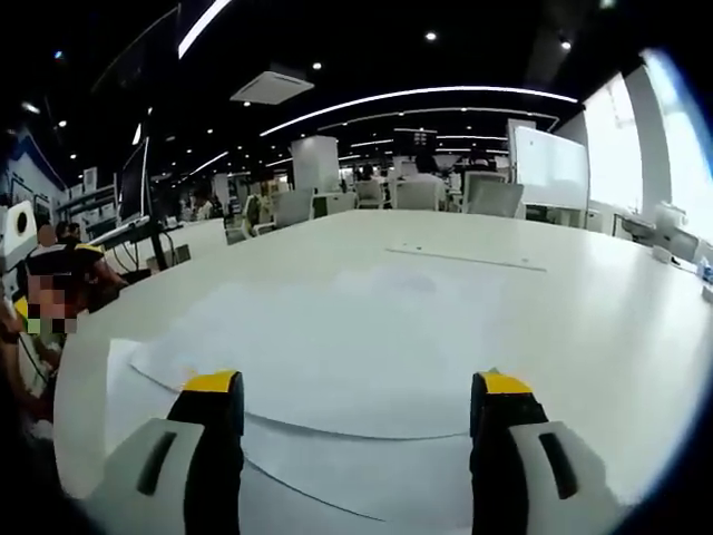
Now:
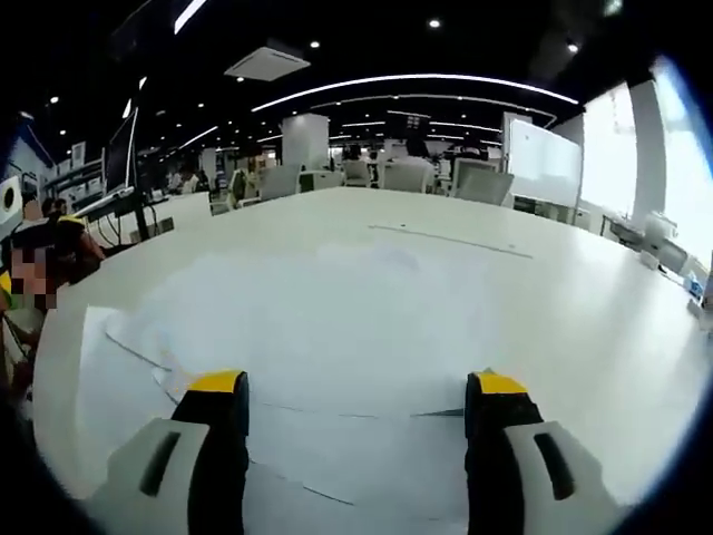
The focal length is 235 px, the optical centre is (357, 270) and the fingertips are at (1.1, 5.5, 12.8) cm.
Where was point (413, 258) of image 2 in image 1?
[427, 278]
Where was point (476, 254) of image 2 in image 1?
[489, 271]
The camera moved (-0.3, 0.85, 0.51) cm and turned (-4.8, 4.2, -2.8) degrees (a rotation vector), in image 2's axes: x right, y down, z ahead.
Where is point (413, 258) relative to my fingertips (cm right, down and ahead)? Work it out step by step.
Same point in image 1: (427, 278)
Lens distortion: small
Corrected for the turn = (427, 278) rotated by (4.8, -4.2, 2.8) degrees = (409, 261)
Disparity in x = 409 - 413 = -4 px, too small to triangulate
Depth by eye ≈ 28.5 cm
Right of the camera ≈ 7.0 cm
Down from the camera ≈ -1.6 cm
Offset = (right, down, depth) - fingertips = (7.0, -1.6, 28.5) - (1.1, 5.5, 12.8) = (5.9, -7.1, 15.7) cm
Between the fingers? no
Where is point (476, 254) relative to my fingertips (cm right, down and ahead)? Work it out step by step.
Same point in image 1: (489, 271)
Lens distortion: too large to triangulate
Depth by eye ≈ 29.9 cm
Right of the camera ≈ 16.7 cm
Down from the camera ≈ -2.3 cm
Offset = (right, down, depth) - fingertips = (16.7, -2.3, 29.9) - (1.1, 5.5, 12.8) = (15.6, -7.8, 17.1) cm
Between the fingers? no
